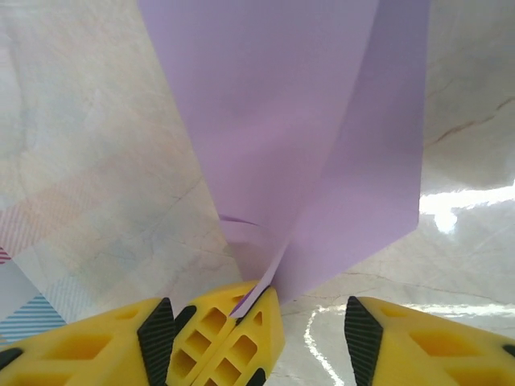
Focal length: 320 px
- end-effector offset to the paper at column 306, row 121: Right 0.02 m; up 0.04 m; forward 0.06 m
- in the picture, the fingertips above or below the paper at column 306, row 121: Below
